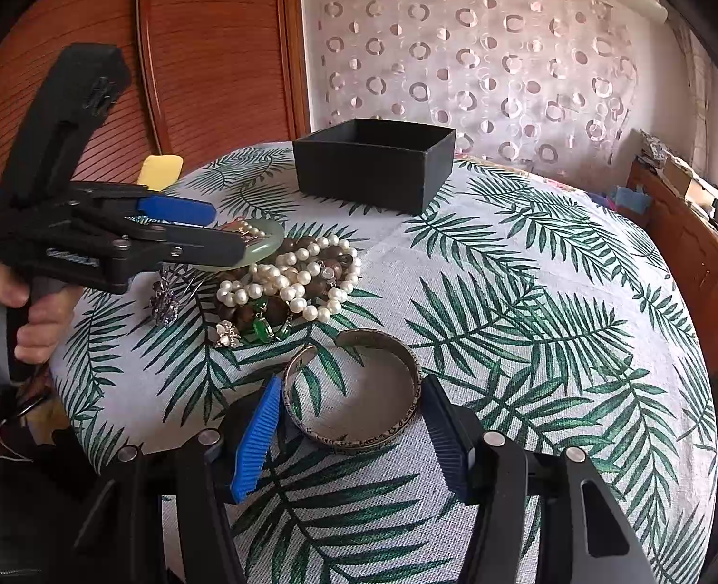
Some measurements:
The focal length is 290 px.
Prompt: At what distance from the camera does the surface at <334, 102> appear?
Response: 1.970 meters.

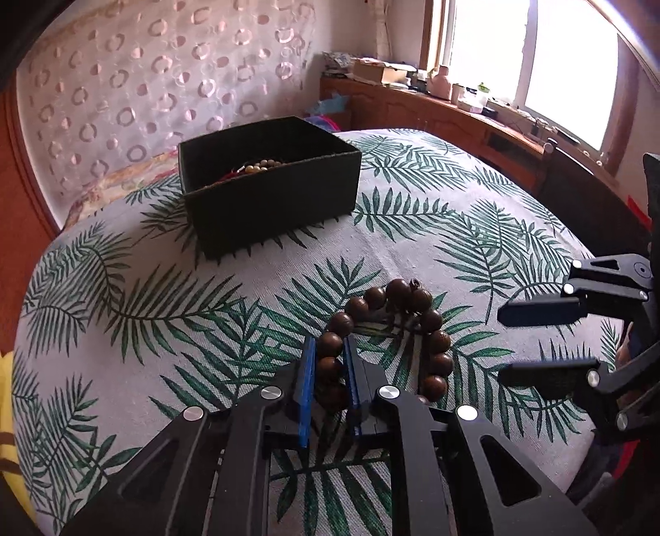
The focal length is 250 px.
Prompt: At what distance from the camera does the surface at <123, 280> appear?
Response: 0.154 meters.

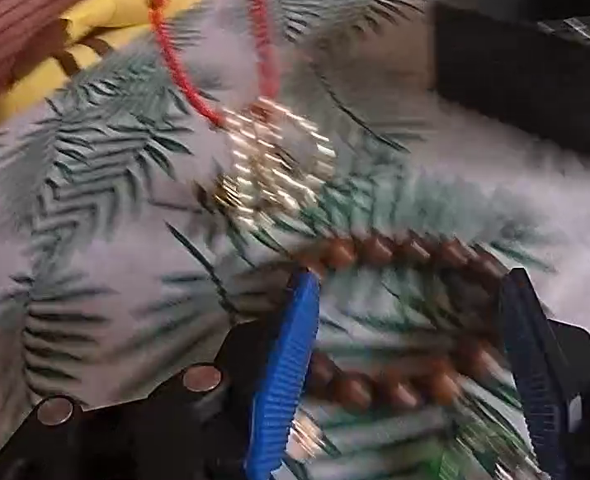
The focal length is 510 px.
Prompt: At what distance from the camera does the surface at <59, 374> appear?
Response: 0.194 meters.

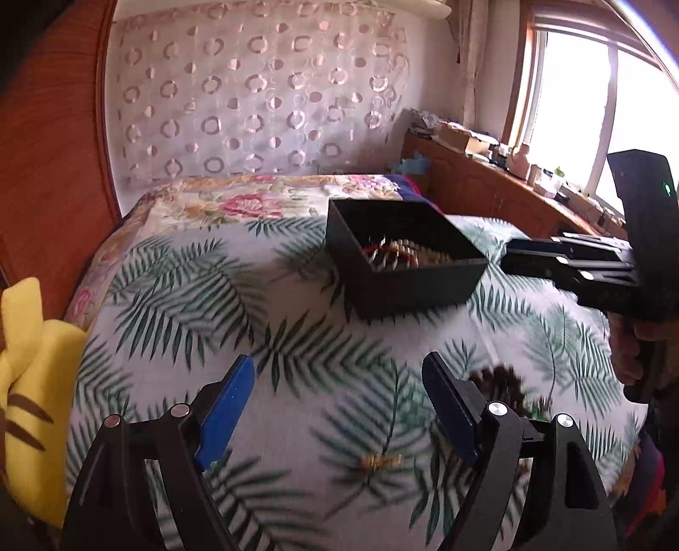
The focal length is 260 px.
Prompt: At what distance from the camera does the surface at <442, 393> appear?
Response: 0.090 meters.

